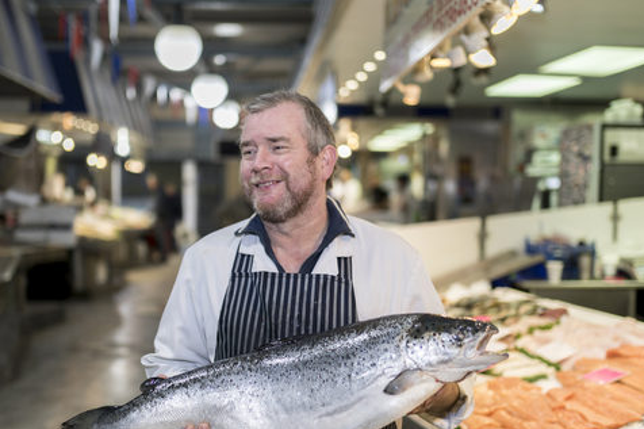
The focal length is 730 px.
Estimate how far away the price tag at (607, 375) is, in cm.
409.2
